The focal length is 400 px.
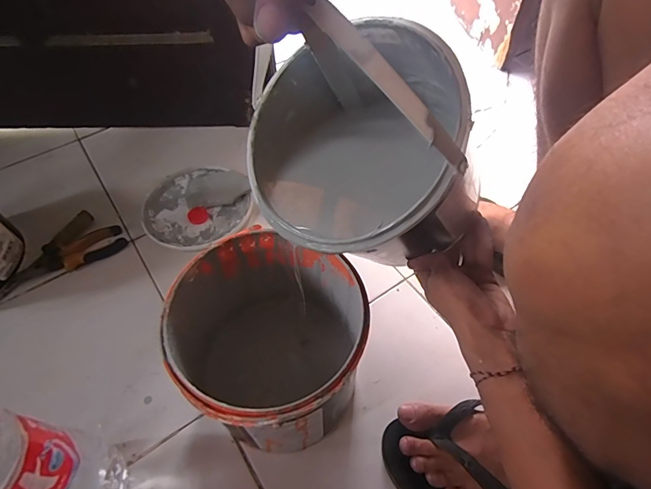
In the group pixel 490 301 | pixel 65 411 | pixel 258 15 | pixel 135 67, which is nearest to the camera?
pixel 258 15

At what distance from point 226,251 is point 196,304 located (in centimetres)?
11.2

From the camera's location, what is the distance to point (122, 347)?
518 millimetres

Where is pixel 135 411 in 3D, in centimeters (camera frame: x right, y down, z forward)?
(-22.4, 19.6, 46.5)

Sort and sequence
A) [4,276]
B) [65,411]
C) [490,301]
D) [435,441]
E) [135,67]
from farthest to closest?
[135,67] → [4,276] → [65,411] → [435,441] → [490,301]

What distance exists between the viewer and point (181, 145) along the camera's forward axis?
738 millimetres

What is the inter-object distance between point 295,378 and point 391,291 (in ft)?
0.613

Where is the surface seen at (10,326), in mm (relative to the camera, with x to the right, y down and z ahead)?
(-421, 110, 529)

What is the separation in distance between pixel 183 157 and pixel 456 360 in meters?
0.559

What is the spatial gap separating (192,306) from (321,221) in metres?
0.214

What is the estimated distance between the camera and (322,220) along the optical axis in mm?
355

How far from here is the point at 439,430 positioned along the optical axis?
0.419 meters

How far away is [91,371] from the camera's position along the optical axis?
1.651ft

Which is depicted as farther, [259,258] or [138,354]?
[138,354]

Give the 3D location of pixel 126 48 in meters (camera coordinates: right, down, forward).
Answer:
(-0.319, -0.315, 0.634)

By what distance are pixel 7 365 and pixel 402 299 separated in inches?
20.49

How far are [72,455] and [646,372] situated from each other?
38.7 centimetres

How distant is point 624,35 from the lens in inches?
10.52

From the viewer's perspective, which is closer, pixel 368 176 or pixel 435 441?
pixel 368 176

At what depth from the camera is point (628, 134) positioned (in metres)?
0.110

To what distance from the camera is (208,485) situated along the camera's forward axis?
1.388 feet

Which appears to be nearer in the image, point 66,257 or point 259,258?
point 259,258

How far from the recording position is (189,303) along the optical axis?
18.46 inches
